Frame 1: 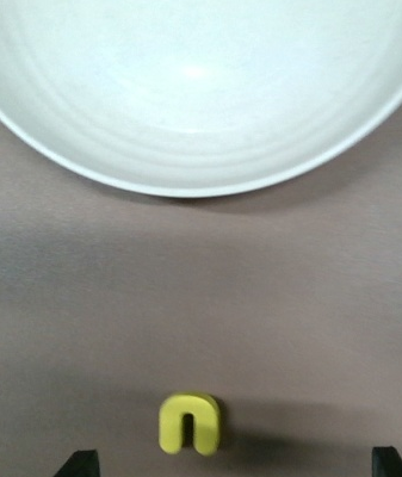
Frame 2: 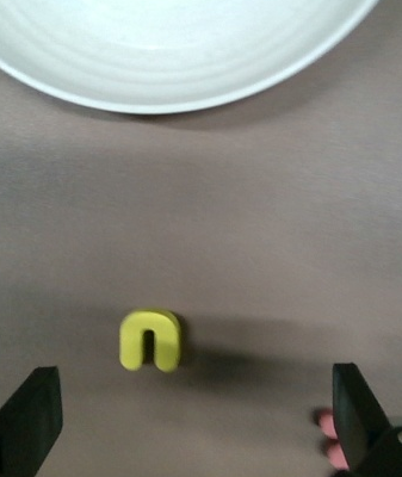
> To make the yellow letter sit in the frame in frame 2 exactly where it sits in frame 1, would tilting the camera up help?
yes
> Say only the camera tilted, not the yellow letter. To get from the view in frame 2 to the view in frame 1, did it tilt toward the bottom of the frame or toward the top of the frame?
toward the top of the frame
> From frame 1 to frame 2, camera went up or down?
down
